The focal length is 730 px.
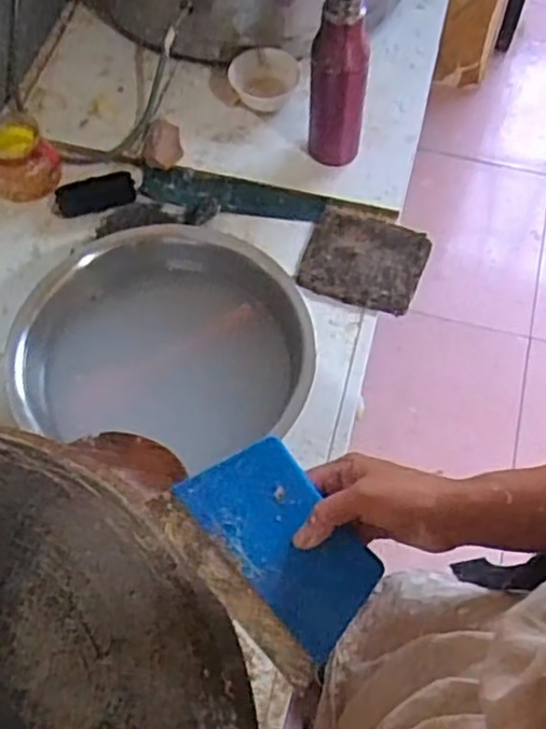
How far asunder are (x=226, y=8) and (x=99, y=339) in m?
0.586

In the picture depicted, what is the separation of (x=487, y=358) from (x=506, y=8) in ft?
2.954

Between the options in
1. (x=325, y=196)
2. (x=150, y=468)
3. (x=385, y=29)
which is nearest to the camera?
(x=150, y=468)

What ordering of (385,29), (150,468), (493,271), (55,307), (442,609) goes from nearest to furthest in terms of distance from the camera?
1. (442,609)
2. (150,468)
3. (55,307)
4. (385,29)
5. (493,271)

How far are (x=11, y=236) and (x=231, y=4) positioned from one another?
19.11 inches

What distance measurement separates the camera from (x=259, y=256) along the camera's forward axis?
2.933ft

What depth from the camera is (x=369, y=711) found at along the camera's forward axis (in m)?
0.516

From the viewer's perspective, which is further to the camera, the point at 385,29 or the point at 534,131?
the point at 534,131

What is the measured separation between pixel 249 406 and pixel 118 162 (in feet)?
1.502

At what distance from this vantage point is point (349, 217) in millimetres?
1058

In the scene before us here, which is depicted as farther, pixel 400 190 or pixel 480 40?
pixel 480 40

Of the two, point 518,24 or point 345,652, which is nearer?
point 345,652

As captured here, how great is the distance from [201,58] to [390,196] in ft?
1.263

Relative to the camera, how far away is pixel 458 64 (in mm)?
1863

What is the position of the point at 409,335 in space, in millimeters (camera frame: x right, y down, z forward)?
(304, -61, 1592)

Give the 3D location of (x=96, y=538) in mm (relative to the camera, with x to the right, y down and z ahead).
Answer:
(-134, 134, 557)

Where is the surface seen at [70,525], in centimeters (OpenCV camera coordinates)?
(-15.5, 12.5, 56.3)

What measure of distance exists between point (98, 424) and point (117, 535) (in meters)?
0.331

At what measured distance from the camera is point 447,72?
6.149ft

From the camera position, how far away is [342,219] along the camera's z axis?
1.057 meters

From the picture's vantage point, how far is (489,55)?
6.281 ft

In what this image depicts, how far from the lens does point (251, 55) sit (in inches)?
43.35

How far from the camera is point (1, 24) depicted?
3.620ft
